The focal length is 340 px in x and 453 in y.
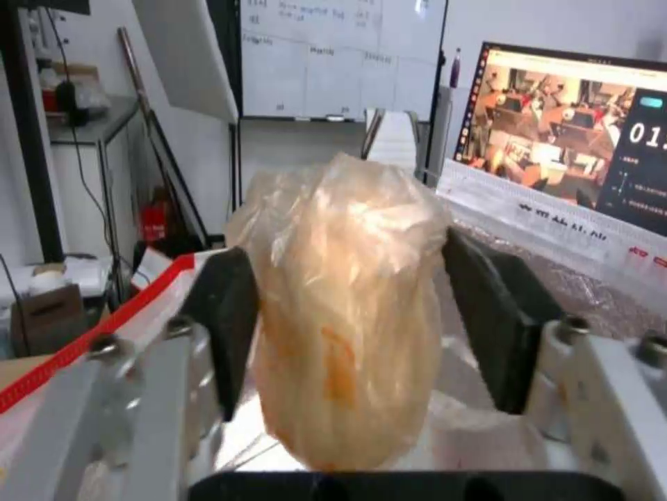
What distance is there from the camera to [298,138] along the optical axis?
288.1 centimetres

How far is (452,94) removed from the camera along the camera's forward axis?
300.2cm

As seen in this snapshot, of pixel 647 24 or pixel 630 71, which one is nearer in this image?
pixel 630 71

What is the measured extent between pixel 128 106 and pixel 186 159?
0.571 m

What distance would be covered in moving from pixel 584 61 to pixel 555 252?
1.009 meters

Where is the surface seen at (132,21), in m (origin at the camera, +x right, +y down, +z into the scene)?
(-1.376, -1.161, 2.297)

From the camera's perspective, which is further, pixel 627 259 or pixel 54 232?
pixel 54 232

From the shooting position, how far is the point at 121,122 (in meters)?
1.860

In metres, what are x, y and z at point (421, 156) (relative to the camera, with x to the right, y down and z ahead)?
(0.812, -0.647, 3.144)

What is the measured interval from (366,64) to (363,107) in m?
0.248

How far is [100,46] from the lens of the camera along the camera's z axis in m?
2.284

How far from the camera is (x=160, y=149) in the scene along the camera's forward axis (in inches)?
96.66

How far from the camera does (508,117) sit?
1.098 meters

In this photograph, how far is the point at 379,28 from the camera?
8.697 feet

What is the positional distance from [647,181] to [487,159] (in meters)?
0.409

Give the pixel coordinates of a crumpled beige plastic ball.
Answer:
(343,305)

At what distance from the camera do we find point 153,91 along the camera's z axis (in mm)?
2417

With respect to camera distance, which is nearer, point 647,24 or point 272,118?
point 272,118
